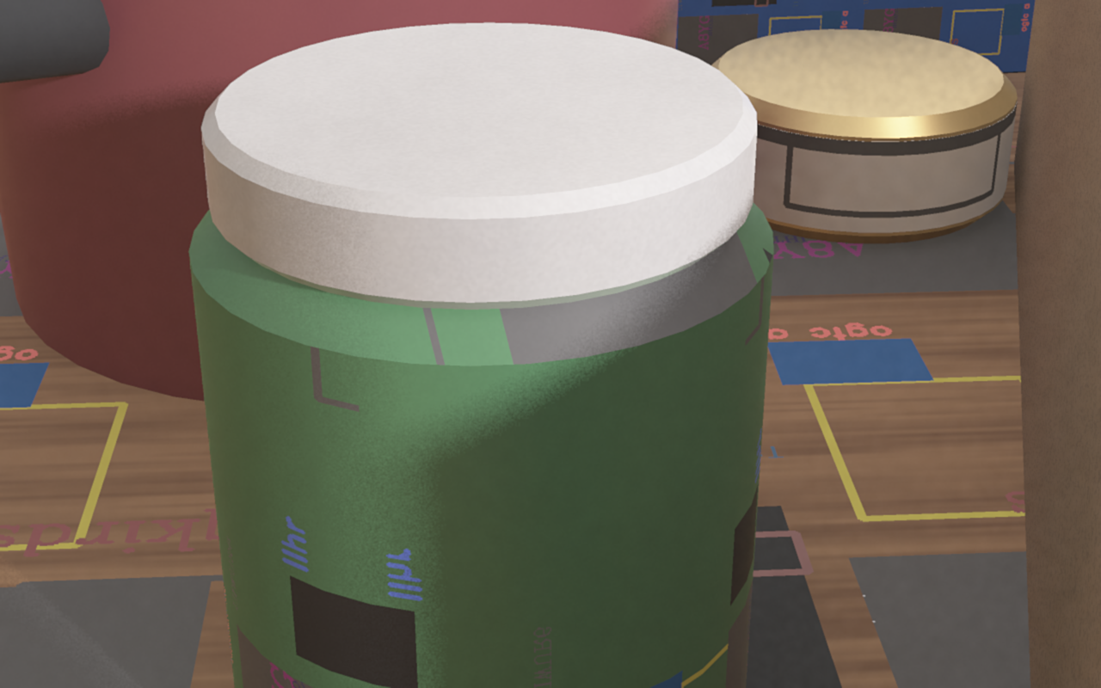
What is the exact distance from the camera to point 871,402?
0.38 meters

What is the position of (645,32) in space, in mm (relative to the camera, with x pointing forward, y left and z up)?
(379, -21, 69)

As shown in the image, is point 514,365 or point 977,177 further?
point 977,177

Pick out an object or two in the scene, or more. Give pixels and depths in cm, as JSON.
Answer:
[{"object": "jar", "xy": [484, 361], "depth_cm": 21.0}]

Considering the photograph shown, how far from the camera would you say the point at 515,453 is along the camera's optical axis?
21.6 cm

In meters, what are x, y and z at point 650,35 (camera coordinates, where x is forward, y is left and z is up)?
(0.383, -0.022, 0.069)

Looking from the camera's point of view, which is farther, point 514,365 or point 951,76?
point 951,76

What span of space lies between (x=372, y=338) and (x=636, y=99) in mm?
53

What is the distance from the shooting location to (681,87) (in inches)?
9.53

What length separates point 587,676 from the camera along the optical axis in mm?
235

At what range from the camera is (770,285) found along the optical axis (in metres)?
0.24

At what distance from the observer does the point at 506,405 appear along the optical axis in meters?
0.21

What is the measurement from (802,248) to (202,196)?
0.554ft

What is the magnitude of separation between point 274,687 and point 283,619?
1.4cm

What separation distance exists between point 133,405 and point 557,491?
0.591 ft

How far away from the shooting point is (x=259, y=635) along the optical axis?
24.7cm

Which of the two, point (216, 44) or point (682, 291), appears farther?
point (216, 44)

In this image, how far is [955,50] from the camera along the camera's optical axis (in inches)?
19.16
